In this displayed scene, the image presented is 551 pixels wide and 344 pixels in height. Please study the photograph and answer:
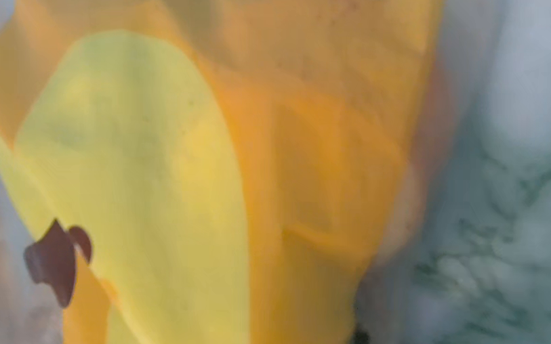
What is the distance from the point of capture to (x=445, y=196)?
0.084 metres

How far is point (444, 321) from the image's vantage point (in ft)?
0.286

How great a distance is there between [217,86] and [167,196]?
0.062 feet

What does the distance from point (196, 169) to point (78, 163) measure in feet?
0.086

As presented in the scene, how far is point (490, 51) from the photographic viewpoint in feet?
0.249

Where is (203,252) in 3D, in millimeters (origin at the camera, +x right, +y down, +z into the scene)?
(-12, 12, 72)

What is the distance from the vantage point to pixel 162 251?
76 mm

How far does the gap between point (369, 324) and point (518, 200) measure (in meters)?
0.039

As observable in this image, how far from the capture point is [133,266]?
0.078 m

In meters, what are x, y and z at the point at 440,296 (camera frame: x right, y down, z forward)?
(0.032, 0.023, 0.087)

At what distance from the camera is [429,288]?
88 mm

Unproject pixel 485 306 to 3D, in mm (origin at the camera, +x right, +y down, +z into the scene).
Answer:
(38, 23, 82)

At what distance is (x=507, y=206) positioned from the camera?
0.255 feet

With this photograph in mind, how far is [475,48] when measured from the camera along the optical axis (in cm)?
7.7

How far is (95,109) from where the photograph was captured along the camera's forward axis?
0.269ft

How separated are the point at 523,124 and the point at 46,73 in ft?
0.281

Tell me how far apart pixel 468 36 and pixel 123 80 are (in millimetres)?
58

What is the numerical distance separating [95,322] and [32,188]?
0.096 feet
